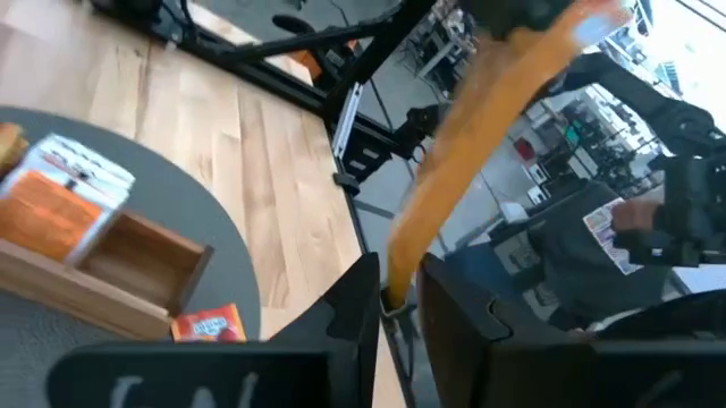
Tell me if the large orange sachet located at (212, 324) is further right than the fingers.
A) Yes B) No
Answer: B) No
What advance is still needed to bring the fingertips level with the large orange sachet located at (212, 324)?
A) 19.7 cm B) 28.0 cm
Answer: A) 19.7 cm
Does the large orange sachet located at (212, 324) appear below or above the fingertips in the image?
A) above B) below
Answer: B) below
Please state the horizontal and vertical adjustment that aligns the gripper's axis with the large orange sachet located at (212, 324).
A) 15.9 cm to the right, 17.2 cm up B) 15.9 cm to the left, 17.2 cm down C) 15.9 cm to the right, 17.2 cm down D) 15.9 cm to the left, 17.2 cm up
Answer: B) 15.9 cm to the left, 17.2 cm down
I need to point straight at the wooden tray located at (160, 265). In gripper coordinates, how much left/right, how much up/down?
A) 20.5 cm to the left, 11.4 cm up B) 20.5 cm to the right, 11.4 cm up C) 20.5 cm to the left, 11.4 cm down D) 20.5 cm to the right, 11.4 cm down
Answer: C) 20.5 cm to the left, 11.4 cm down
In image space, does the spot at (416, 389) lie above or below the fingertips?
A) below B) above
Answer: A) below
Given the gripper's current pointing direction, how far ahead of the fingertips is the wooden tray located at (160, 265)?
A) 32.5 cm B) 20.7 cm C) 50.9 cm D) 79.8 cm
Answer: B) 20.7 cm
